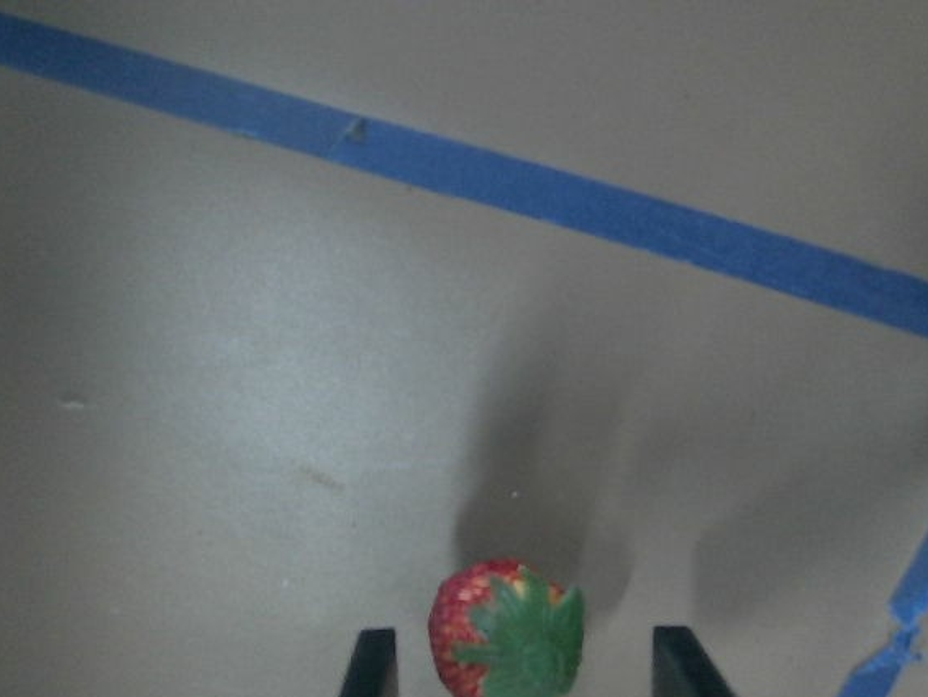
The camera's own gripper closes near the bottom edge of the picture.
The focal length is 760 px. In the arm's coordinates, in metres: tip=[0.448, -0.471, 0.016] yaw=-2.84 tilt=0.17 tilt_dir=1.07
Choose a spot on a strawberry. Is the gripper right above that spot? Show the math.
Strawberry: at (505, 630)
Going straight down, the gripper lands at: (524, 670)
Gap right in the picture: about -0.003 m
Gap up in the picture: about 0.016 m
Picture right, in the arm's axes = (cos(yaw), sin(yaw)) = (cos(-2.84), sin(-2.84)) = (-0.955, -0.297)
Picture up, in the arm's axes = (-sin(yaw), cos(yaw)) = (0.297, -0.955)
Move = gap right * picture right + gap up * picture up = -0.003 * (-0.955, -0.297) + 0.016 * (0.297, -0.955) = (0.008, -0.014) m
Target = tip + move = (0.448, -0.471) + (0.008, -0.014) = (0.456, -0.485) m
Distance to move = sqrt(0.008^2 + (-0.014)^2) = 0.016 m
Lined up (within 0.02 m)? 0.016 < 0.02, so yes
